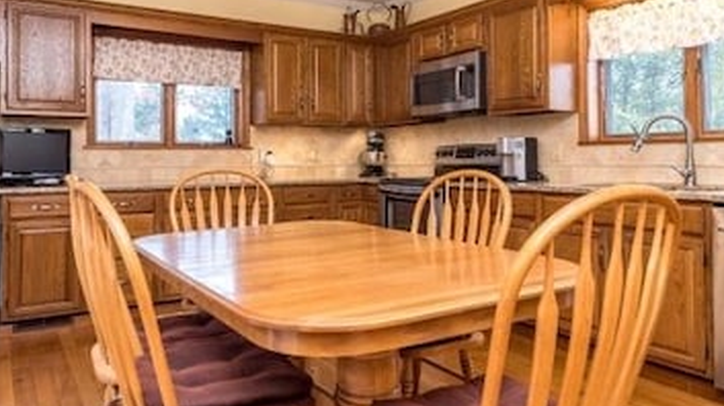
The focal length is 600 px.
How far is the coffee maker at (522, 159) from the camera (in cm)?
384.4
